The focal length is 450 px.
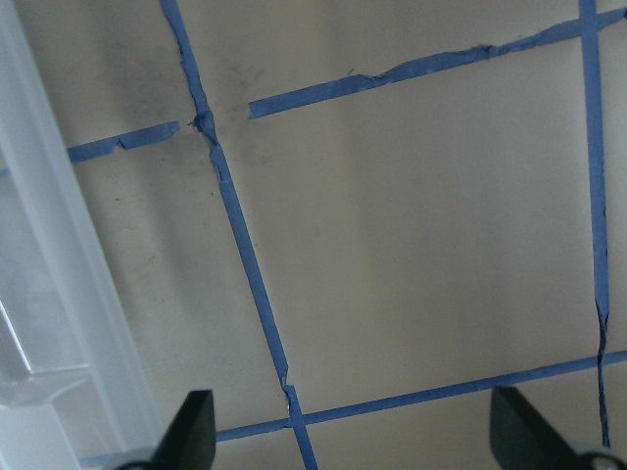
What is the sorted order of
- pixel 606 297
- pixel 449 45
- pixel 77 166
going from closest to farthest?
pixel 449 45
pixel 77 166
pixel 606 297

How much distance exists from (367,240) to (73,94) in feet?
0.689

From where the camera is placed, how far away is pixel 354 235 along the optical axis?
31.1 centimetres

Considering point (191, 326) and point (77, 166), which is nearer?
point (77, 166)

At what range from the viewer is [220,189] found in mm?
301

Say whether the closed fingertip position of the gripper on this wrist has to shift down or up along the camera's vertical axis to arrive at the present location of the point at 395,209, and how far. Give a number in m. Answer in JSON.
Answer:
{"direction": "up", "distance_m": 0.075}

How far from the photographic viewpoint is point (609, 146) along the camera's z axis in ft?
0.956

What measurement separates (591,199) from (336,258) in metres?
0.176

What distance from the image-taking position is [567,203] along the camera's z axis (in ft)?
0.996

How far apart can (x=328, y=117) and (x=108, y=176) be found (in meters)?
0.150

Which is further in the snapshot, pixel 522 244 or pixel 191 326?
pixel 191 326

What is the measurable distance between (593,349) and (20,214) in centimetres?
42.3

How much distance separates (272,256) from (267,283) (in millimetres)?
21

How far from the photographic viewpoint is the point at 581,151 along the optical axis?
0.292 metres

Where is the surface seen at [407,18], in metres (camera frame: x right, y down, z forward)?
(0.052, -0.126, 0.267)

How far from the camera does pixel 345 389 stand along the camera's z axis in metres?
0.351

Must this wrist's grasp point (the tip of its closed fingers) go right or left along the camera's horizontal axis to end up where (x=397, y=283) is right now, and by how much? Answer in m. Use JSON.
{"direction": "right", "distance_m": 0.045}

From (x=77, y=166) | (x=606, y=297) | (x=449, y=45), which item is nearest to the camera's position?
(x=449, y=45)

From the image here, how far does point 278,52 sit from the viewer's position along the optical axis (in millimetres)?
274

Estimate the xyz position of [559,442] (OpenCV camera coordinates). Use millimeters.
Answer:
(59, 52, 111)

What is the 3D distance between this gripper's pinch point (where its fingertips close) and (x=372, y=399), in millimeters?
209

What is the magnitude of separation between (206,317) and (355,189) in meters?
0.143

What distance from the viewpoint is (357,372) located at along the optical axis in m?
0.346

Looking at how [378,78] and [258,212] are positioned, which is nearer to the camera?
[378,78]

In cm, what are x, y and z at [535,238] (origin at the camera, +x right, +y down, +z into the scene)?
(14.9, 0.4, 31.1)

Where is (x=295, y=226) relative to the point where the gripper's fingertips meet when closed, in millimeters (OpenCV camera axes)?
(-27, -64, 150)

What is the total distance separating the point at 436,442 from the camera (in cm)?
36.8
